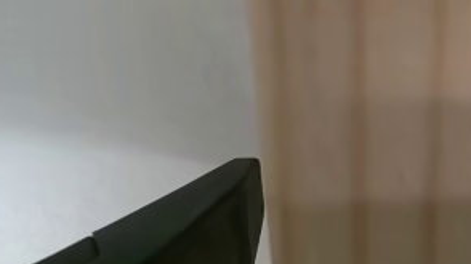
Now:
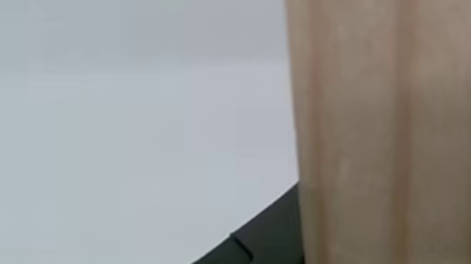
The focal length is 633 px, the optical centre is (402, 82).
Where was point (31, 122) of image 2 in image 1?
out of view
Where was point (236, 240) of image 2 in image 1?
on the gripper
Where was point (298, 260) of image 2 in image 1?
on the gripper
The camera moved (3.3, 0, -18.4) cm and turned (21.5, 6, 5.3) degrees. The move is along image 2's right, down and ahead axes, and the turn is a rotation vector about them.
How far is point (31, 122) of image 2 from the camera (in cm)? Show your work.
Match in image 1: out of view, so can't triangulate
Depth ≈ 27.8 cm
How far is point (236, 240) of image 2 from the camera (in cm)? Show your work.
Match in image 1: it moves with the camera, so can't triangulate
Depth ≈ 7.4 cm
